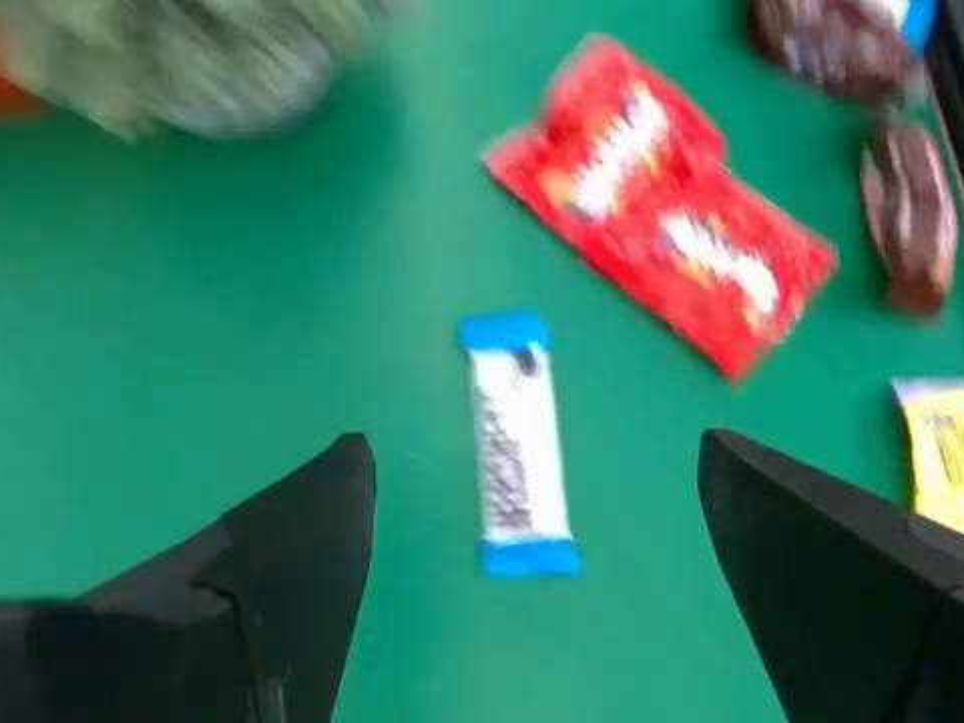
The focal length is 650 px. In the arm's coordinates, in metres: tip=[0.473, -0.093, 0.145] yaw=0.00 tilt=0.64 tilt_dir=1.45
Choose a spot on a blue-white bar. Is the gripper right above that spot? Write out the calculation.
Blue-white bar: at (511, 446)
Where the gripper would land: (465, 506)
Error right in the picture: about 0.017 m
Error up in the picture: about 0.022 m
Picture right, in the arm's axes = (cos(yaw), sin(yaw)) = (cos(0.00), sin(0.00)) = (1.000, 0.000)
Picture up, in the arm's axes = (-sin(yaw), cos(yaw)) = (0.000, 1.000)
Move = error right * picture right + error up * picture up = 0.017 * (1.000, 0.000) + 0.022 * (0.000, 1.000) = (0.017, 0.022) m
Goal = tip + move = (0.473, -0.093) + (0.017, 0.022) = (0.490, -0.071) m
Distance to move = sqrt(0.017^2 + 0.022^2) = 0.028 m
Lined up (within 0.02 m)? 0.028 >= 0.02, so no
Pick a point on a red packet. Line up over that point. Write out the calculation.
Red packet: at (659, 201)
Where the gripper would land: (465, 506)
Error right in the picture: about 0.079 m
Error up in the picture: about 0.124 m
Picture right, in the arm's axes = (cos(yaw), sin(yaw)) = (cos(0.00), sin(0.00)) = (1.000, 0.000)
Picture up, in the arm's axes = (-sin(yaw), cos(yaw)) = (0.000, 1.000)
Move = error right * picture right + error up * picture up = 0.079 * (1.000, 0.000) + 0.124 * (0.000, 1.000) = (0.079, 0.124) m
Goal = tip + move = (0.473, -0.093) + (0.079, 0.124) = (0.552, 0.031) m
Distance to move = sqrt(0.079^2 + 0.124^2) = 0.147 m
Lined up before the move (within 0.02 m)? 0.147 >= 0.02, so no
